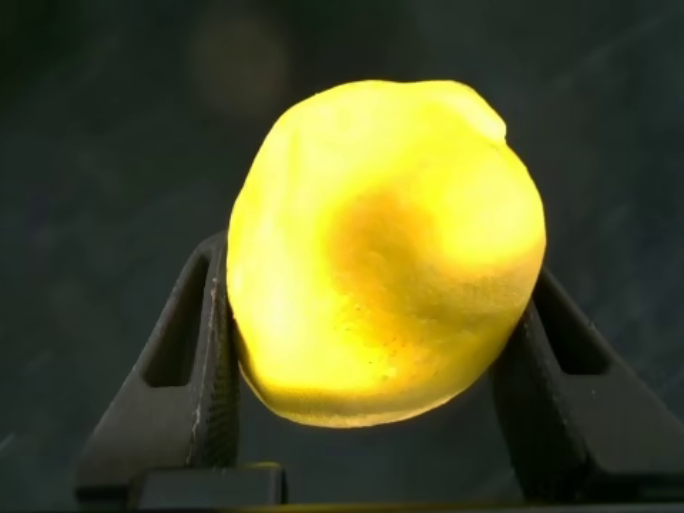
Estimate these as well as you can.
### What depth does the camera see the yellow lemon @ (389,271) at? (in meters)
Roughly 0.068 m.

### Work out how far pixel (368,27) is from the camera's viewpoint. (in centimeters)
It's 19.4 cm away.

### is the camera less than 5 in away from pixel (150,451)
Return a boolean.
true

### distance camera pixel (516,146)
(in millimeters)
Depth: 222 mm.

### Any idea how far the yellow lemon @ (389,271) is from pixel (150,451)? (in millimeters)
Close to 42 mm.

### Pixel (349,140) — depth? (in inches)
Depth: 2.7 in.

